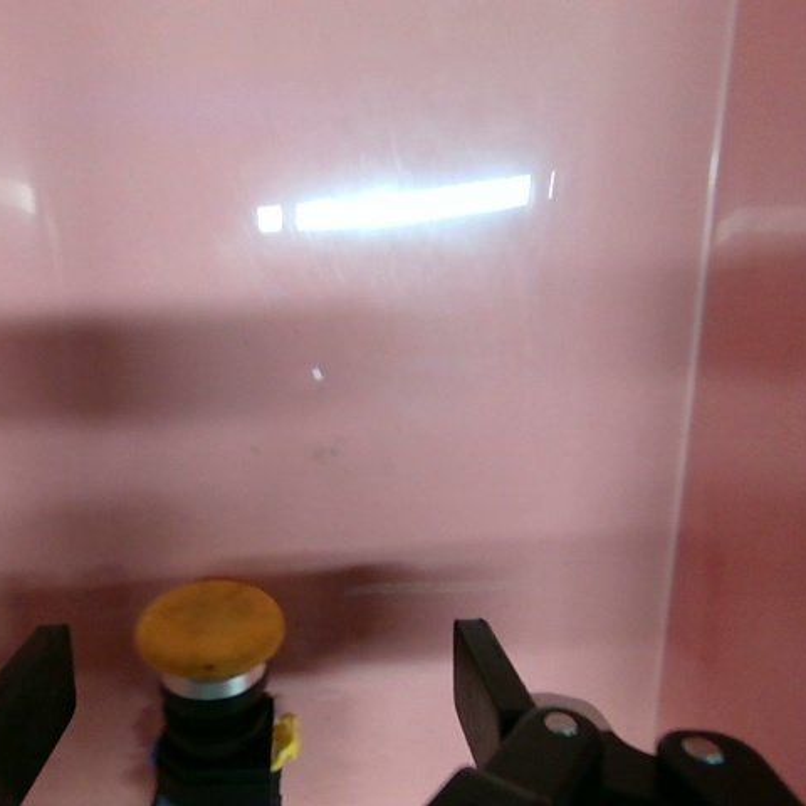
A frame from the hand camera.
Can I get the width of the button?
approx. 40 millimetres
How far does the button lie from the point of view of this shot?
approx. 161 millimetres
